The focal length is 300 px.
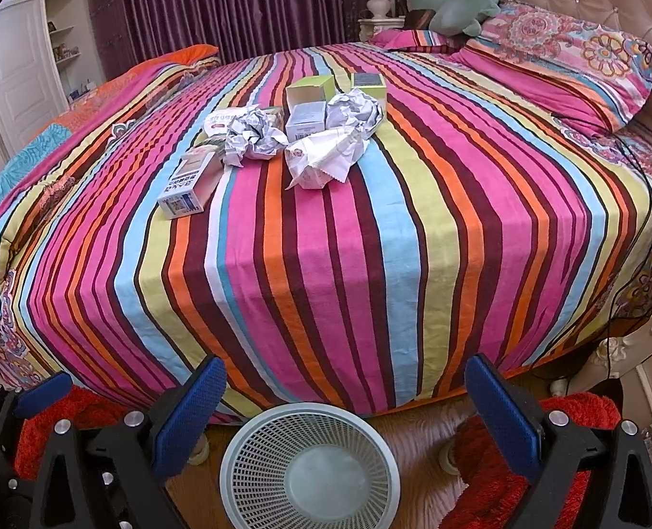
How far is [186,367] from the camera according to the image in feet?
0.995

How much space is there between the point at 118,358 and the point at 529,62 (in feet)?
3.241

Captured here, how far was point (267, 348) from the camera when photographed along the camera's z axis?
0.284 metres

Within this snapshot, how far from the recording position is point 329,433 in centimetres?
44.6

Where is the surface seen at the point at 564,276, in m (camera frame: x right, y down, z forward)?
(0.271, 0.012, 0.254)

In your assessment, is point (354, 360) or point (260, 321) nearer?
point (260, 321)

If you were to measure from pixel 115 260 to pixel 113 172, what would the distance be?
29.4 cm

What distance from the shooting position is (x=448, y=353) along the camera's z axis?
12.28 inches

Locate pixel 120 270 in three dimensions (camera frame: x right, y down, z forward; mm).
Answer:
(-215, 5, 253)

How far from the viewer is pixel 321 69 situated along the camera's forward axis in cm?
68.8

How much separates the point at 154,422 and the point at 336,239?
7.49 inches

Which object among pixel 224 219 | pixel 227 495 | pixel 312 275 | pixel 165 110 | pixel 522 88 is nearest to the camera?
pixel 312 275

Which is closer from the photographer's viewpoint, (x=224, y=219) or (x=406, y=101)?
(x=224, y=219)

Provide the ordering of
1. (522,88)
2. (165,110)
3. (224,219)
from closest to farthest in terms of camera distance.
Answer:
(224,219), (522,88), (165,110)

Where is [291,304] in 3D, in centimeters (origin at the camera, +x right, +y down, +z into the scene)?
(-3.0, 3.5, 25.1)

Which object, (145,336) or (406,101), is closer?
(145,336)

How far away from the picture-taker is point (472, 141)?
12.23 inches

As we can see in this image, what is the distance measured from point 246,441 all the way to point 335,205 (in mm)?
351

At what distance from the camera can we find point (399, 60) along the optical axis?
721 mm

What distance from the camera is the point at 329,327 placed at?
27.0 cm

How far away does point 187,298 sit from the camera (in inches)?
9.65

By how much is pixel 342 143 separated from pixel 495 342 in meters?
0.291

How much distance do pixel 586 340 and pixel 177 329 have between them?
665 millimetres
